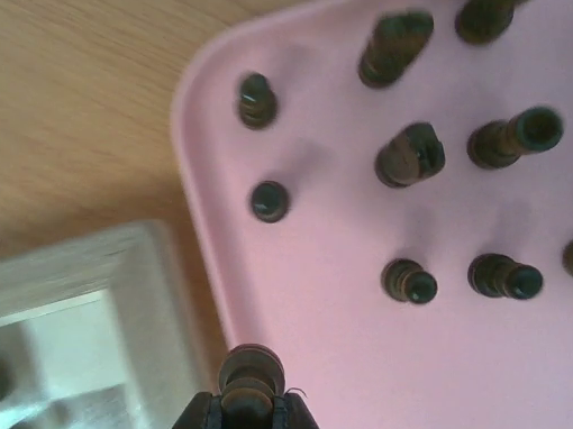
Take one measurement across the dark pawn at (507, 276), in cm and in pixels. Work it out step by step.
Real span ≈ 2.5 cm
Edges: (468, 273), (543, 279)
Apparent span = √((543 − 468)² + (279 − 273)²) = 75 px
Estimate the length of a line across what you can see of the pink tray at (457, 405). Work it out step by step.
Real span ≈ 12.8 cm
Edges: (207, 262), (560, 262)
Apparent span = 560 − 207 = 353 px
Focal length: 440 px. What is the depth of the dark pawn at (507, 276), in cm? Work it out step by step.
Depth = focal length × real span / apparent span = 440 × 2.5 / 75 = 14.7 cm
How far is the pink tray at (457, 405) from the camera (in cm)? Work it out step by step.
Depth = focal length × real span / apparent span = 440 × 12.8 / 353 = 16.0 cm
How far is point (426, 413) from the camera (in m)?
0.167
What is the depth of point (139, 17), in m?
0.168
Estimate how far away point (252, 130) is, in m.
0.164
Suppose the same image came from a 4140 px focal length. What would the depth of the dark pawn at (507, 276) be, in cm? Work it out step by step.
Depth = focal length × real span / apparent span = 4140 × 2.5 / 75 = 138.0 cm
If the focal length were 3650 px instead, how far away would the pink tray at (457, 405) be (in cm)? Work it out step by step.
Depth = focal length × real span / apparent span = 3650 × 12.8 / 353 = 132.4 cm
